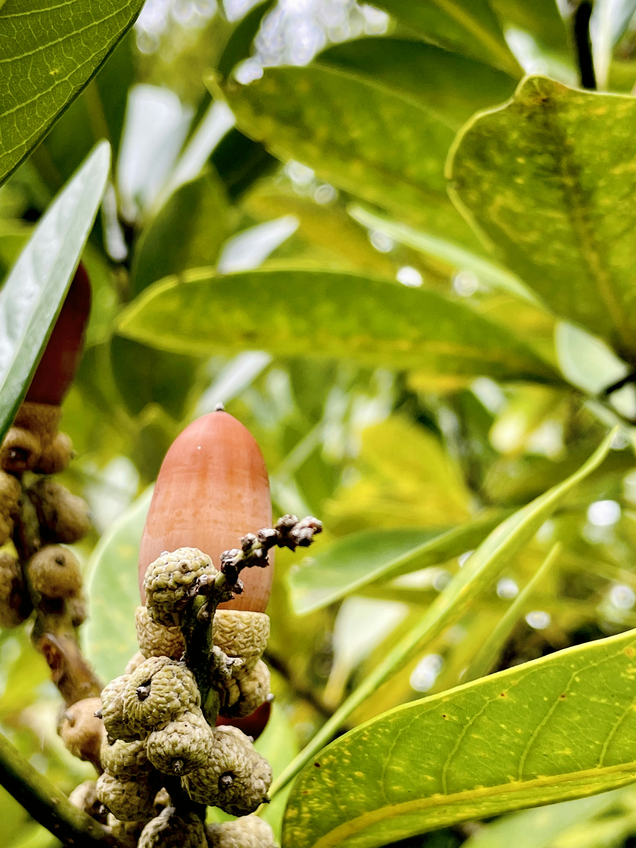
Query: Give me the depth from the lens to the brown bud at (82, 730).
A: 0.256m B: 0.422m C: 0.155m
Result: C
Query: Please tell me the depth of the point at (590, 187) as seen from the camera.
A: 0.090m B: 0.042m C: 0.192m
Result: C
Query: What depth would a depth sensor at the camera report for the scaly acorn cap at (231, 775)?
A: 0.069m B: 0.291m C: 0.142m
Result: C
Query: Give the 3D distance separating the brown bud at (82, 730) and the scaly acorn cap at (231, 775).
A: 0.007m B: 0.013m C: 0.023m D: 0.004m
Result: C
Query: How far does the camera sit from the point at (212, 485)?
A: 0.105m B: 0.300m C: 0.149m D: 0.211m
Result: C
